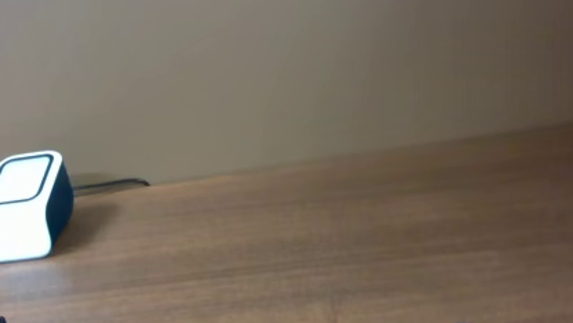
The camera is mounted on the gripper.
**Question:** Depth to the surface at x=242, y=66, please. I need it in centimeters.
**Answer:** 58.1

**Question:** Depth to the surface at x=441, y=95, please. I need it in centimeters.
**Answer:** 63.3

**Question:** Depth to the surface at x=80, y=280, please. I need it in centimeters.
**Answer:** 42.7

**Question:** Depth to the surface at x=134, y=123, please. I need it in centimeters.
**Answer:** 58.9

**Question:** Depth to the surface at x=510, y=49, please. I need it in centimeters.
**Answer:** 62.2

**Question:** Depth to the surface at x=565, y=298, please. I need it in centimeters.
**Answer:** 36.0

